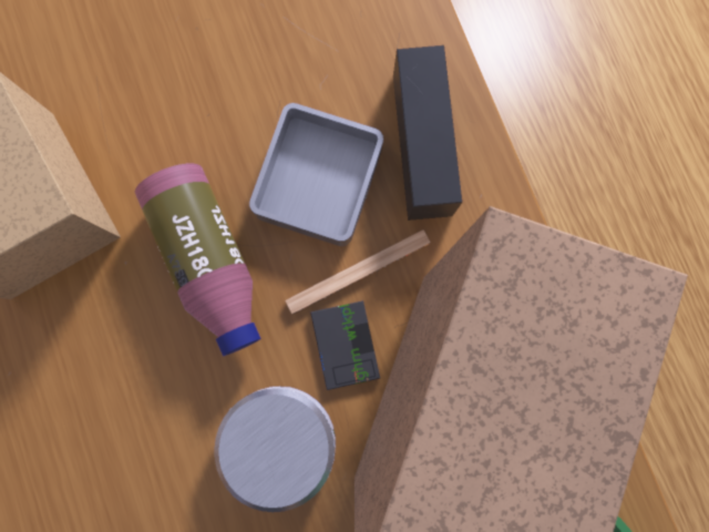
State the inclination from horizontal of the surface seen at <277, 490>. 0°
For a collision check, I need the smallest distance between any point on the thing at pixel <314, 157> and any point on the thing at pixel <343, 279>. 2 centimetres
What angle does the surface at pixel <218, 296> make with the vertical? 63°
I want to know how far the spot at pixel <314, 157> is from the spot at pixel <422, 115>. 9 centimetres
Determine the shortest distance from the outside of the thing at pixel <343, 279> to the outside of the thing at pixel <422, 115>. 1 centimetre
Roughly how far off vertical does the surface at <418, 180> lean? 90°
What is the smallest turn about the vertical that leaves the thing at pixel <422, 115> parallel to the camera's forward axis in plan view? 6°
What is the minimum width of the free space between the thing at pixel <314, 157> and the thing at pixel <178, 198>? 2 centimetres
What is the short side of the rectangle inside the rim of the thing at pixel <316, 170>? 7 centimetres
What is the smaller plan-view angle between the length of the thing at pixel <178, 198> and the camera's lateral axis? 65°
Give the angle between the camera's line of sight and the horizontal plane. 82°
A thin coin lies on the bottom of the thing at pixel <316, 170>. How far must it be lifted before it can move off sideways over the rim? 2 centimetres
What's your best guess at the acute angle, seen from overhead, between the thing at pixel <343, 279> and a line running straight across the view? 27°
